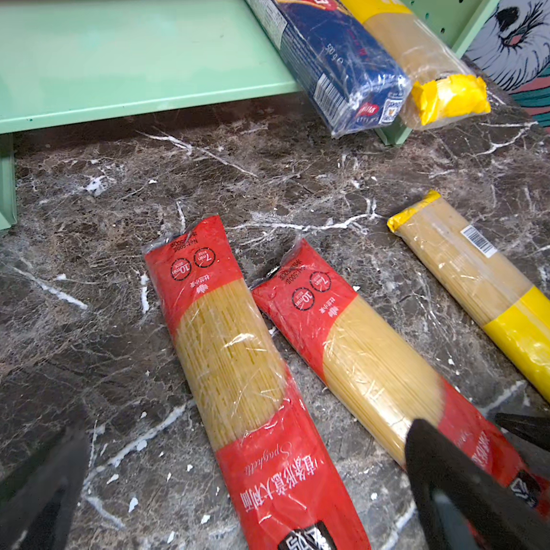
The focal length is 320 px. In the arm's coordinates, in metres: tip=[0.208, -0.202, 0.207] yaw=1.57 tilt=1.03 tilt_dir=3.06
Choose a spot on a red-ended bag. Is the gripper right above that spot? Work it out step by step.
Red-ended bag: at (289, 497)
Where the gripper would land: (206, 458)
Offset right in the image ≈ 0.056 m
Offset up in the image ≈ -0.023 m
Image right, in the arm's axes = (cos(yaw), sin(yaw)) = (cos(1.57), sin(1.57)) = (0.001, 1.000)
Image up, in the arm's axes = (-sin(yaw), cos(yaw)) = (-1.000, 0.001)
Move = offset right · image right + offset up · image up = 0.056 · (0.001, 1.000) + (-0.023) · (-1.000, 0.001) = (0.023, 0.056) m
New position = tip + move = (0.208, -0.202) + (0.023, 0.056) = (0.231, -0.146) m
Distance to move = √(0.023² + 0.056²) = 0.061 m
Lined up (within 0.02 m)? 0.061 ≥ 0.02, so no
